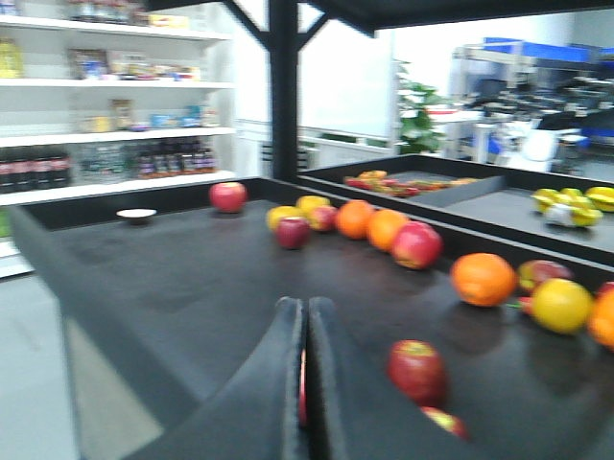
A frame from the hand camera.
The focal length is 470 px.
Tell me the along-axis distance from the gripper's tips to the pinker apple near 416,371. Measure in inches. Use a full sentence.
Along the tool axis, the pinker apple near 416,371 sits beyond the tool tip by 12 inches.
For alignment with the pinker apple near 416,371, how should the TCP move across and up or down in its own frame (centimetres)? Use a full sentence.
In gripper coordinates, pointing the fingers straight at the pinker apple near 416,371 calls for a shift of 12 centimetres right and 27 centimetres down.
